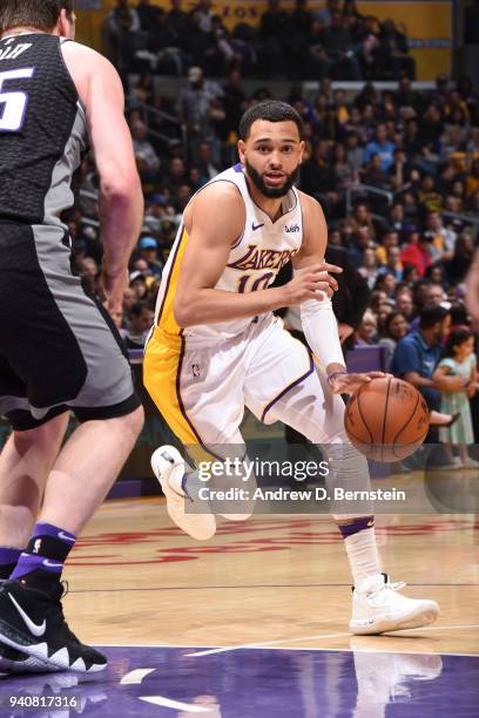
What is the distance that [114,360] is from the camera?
147 inches

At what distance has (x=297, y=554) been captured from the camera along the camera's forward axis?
23.1 ft

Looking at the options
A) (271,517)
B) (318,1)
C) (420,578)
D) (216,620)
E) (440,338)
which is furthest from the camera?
(318,1)

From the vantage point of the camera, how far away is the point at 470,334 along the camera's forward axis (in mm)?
11258

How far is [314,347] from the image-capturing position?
5.25m

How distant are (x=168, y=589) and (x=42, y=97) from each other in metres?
2.70

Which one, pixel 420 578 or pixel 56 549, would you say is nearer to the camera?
pixel 56 549

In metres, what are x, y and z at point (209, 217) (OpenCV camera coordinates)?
(-0.11, -0.53, 5.03)

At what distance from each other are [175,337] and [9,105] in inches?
72.8

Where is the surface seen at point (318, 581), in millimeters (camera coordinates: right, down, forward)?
(356, 999, 5996)

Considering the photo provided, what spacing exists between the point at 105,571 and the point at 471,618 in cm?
215

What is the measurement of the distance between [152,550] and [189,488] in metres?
1.83

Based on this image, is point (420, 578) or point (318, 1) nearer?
point (420, 578)

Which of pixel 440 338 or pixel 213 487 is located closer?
pixel 213 487

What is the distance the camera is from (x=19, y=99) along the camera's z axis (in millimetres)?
3750

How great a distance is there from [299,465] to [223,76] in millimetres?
10482

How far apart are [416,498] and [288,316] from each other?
5.86 feet

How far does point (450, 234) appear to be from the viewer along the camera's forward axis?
17562 mm

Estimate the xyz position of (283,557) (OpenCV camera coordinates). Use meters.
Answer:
(0.23, 1.03, 6.91)

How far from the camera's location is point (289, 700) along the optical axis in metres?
3.53

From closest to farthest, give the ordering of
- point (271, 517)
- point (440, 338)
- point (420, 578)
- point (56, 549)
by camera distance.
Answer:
point (56, 549), point (420, 578), point (271, 517), point (440, 338)

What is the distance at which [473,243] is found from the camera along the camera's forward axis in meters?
16.8

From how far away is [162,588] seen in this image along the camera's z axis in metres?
5.85
